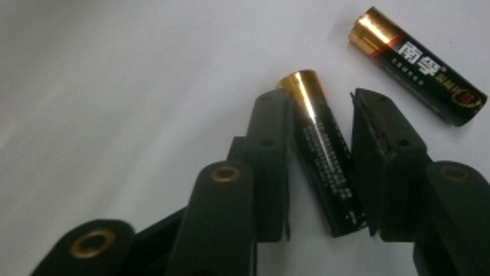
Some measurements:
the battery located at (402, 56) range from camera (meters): 0.116
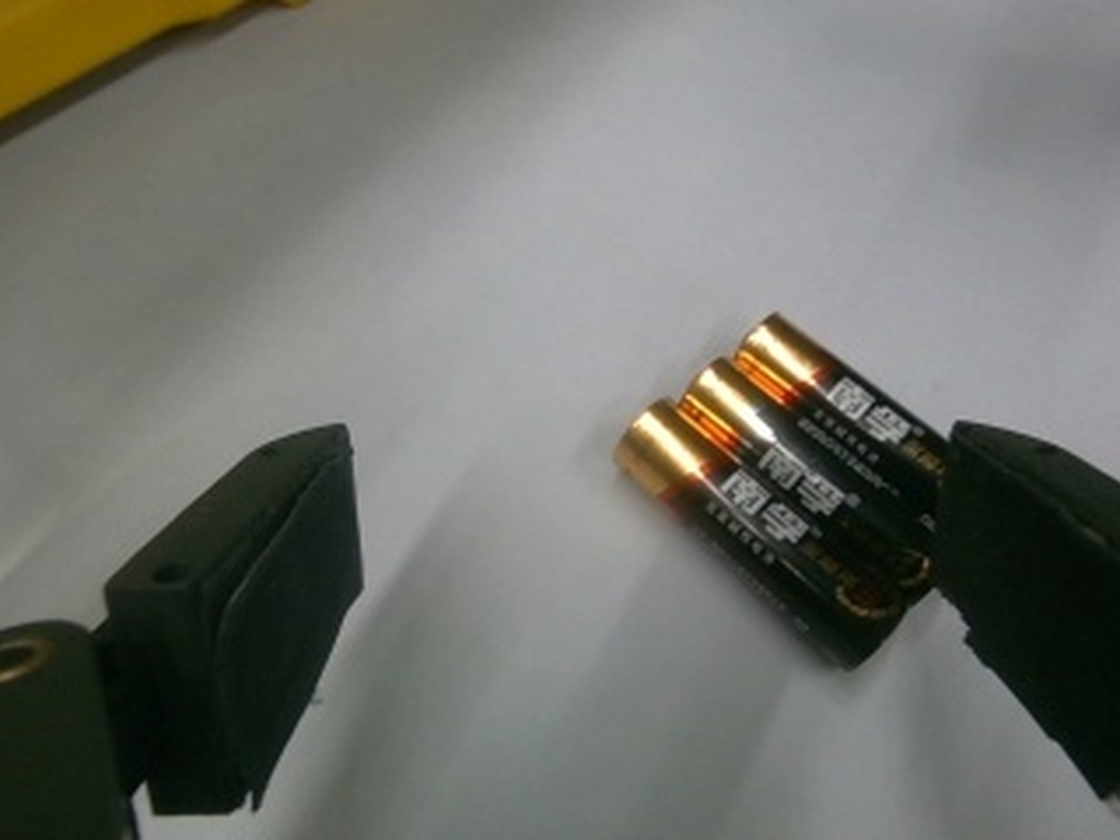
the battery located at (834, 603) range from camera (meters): 0.113
